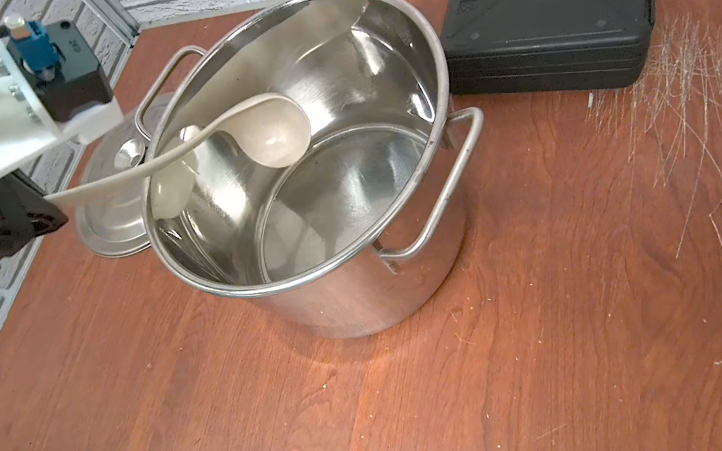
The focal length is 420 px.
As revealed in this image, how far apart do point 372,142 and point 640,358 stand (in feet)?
1.028

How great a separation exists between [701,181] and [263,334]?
1.410 feet

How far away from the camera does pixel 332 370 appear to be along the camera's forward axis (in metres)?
0.408

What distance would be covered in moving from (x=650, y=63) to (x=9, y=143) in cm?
51.7

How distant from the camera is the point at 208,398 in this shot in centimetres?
44.0

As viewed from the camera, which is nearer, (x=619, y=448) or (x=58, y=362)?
(x=619, y=448)

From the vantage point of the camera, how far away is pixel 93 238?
599 millimetres

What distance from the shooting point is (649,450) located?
303 millimetres

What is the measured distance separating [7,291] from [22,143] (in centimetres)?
61.3

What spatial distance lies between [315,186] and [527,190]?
229 mm

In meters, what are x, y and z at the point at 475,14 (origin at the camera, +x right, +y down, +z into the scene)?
(0.117, -0.200, 0.449)

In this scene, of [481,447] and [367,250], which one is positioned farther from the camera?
[481,447]

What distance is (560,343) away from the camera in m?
0.351

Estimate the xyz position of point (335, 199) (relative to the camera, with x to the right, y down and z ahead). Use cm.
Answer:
(-3.0, -2.6, 48.2)

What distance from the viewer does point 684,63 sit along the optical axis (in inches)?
16.42

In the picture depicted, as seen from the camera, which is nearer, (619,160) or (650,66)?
(619,160)

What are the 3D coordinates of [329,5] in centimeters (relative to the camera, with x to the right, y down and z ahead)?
(-2.8, -18.3, 39.2)

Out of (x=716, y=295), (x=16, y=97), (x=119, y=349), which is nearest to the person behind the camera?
(x=16, y=97)

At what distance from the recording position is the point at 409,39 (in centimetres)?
35.3

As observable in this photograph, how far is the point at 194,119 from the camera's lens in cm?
42.0

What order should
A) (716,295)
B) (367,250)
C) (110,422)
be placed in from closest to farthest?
(367,250), (716,295), (110,422)

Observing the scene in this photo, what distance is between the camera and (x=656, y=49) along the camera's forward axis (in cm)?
43.3

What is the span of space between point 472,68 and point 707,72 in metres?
0.213
